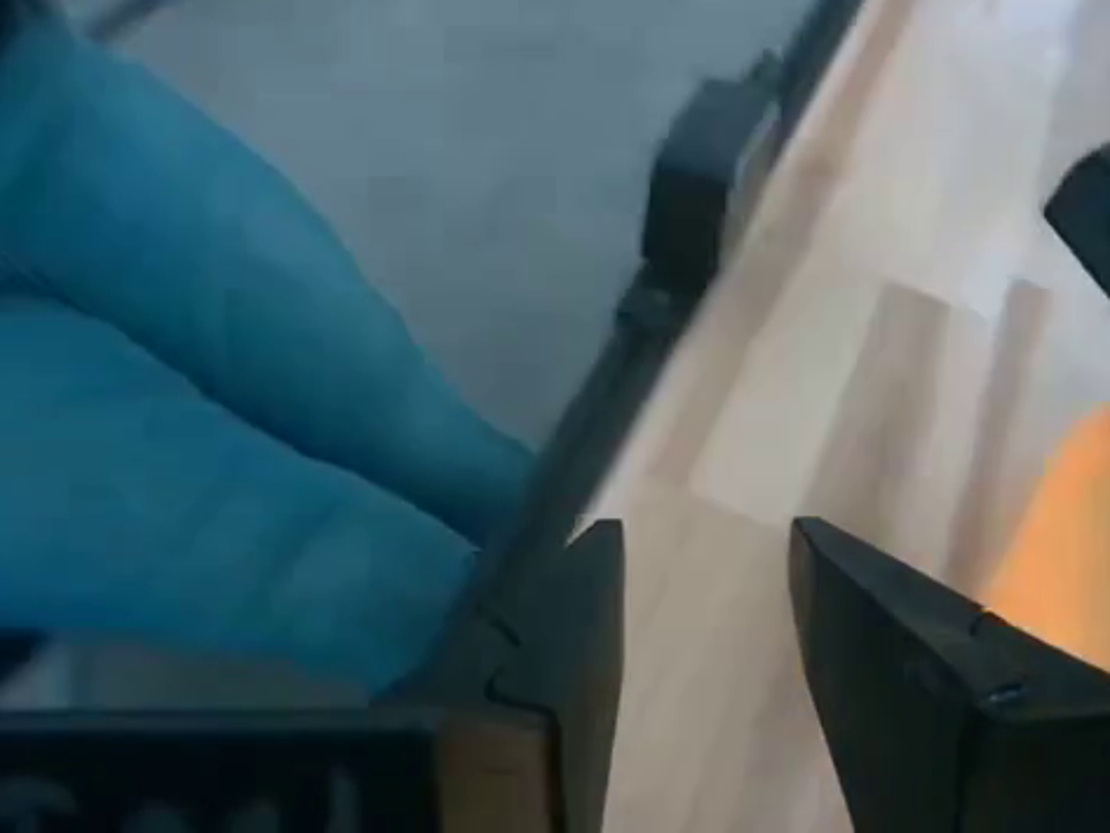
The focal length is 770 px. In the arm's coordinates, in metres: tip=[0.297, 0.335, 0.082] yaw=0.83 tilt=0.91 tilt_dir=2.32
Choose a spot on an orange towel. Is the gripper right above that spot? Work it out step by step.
Orange towel: pixel (1101, 552)
Where the gripper would land: (637, 692)
Gap right in the image ≈ 0.131 m
Gap up in the image ≈ 0.037 m
Image right, in the arm's axes = (cos(yaw), sin(yaw)) = (cos(0.83), sin(0.83)) = (0.675, 0.738)
Image up, in the arm's axes = (-sin(yaw), cos(yaw)) = (-0.738, 0.675)
Move = gap right × image right + gap up × image up = 0.131 × (0.675, 0.738) + 0.037 × (-0.738, 0.675) = (0.061, 0.122) m
Goal = tip + move = (0.297, 0.335) + (0.061, 0.122) = (0.358, 0.457) m
Distance to move = √(0.061² + 0.122²) = 0.136 m
Lined up (within 0.02 m)? 0.136 ≥ 0.02, so no
